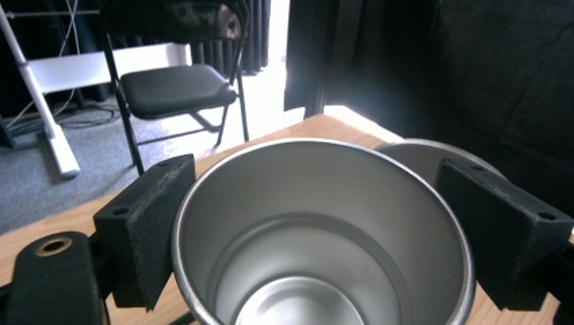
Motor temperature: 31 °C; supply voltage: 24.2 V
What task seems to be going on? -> Gripping or handling a metal container
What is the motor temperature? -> 31 °C
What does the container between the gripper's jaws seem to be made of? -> Metal, likely stainless steel
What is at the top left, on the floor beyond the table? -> It is a black folding chair.
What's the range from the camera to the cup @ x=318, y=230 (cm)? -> About 11.2 cm.
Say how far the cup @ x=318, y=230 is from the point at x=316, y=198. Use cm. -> ~1.5 cm
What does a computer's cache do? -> It keeps frequently used data close at hand so it can be accessed faster.
